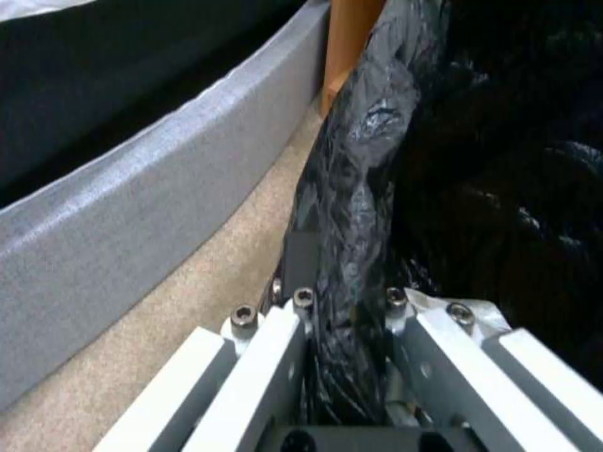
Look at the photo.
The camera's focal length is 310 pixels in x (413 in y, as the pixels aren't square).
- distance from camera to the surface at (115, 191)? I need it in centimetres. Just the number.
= 37.1
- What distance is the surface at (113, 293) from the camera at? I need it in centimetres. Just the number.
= 43.6
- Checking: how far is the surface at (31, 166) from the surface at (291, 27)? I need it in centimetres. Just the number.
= 46.5
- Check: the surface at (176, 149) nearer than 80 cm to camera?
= yep
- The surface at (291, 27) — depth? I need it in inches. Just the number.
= 24.1
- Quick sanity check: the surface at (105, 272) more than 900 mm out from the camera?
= nope
